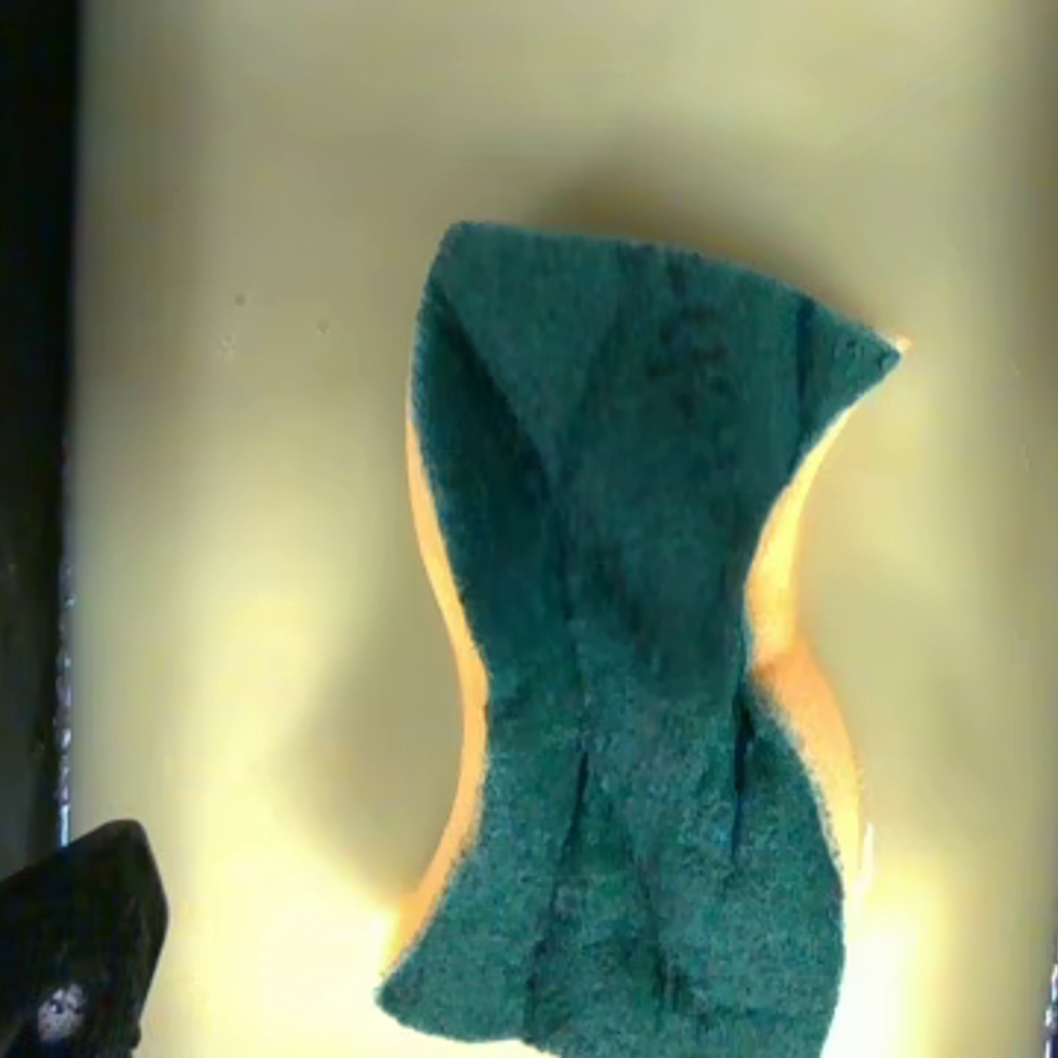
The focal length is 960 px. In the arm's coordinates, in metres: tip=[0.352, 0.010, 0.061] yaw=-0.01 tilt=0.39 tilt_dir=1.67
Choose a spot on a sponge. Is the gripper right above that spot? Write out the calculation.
Sponge: at (639, 380)
Going straight down, the gripper lands at: (640, 766)
Gap right in the picture ≈ -0.001 m
Gap up in the picture ≈ 0.052 m
Picture right, in the arm's axes = (cos(yaw), sin(yaw)) = (cos(-0.01), sin(-0.01)) = (1.000, -0.010)
Picture up, in the arm's axes = (-sin(yaw), cos(yaw)) = (0.010, 1.000)
Move = gap right * picture right + gap up * picture up = -0.001 * (1.000, -0.010) + 0.052 * (0.010, 1.000) = (0.000, 0.052) m
Goal = tip + move = (0.352, 0.010) + (0.000, 0.052) = (0.352, 0.062) m
Distance to move = sqrt(0.000^2 + 0.052^2) = 0.052 m
Lined up (within 0.02 m)? 0.052 >= 0.02, so no
